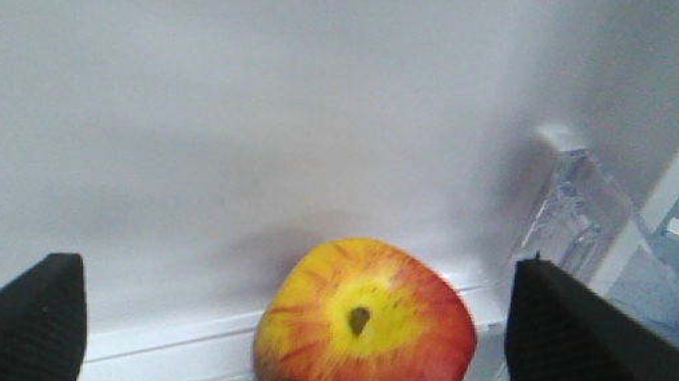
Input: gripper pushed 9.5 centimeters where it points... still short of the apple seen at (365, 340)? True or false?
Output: false
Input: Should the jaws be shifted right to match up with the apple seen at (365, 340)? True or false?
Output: true
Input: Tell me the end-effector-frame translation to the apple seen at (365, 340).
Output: right: 1.9 centimeters / down: 5.5 centimeters / forward: 6.2 centimeters
